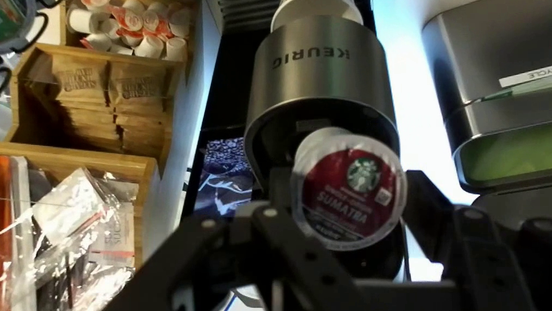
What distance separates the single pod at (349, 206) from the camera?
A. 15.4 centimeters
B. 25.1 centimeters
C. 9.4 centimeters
A

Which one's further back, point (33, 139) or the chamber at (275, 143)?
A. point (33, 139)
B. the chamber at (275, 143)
A

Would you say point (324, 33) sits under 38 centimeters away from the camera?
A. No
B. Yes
B

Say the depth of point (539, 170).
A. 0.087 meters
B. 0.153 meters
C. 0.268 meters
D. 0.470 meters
D

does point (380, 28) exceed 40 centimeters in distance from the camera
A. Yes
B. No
A

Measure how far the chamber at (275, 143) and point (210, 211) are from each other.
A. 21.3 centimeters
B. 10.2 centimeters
B

